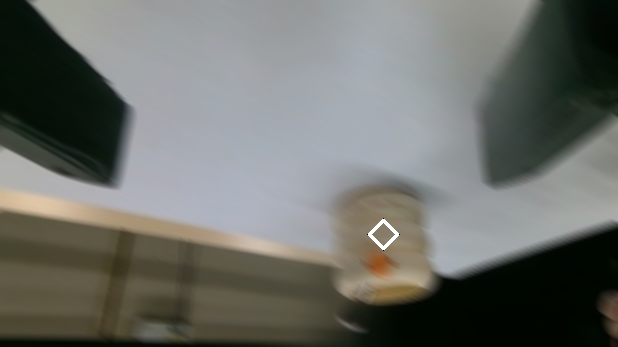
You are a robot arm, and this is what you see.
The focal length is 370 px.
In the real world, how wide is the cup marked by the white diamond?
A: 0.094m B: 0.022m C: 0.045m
A
